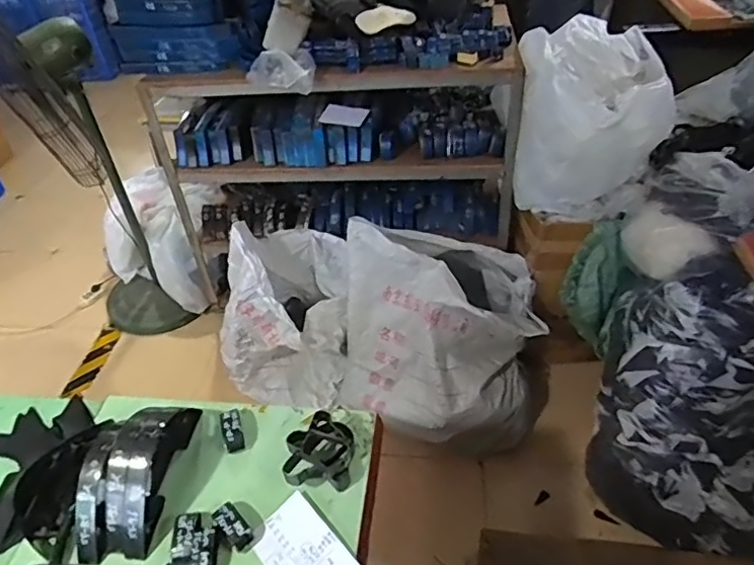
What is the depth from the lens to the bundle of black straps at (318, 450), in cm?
94.0
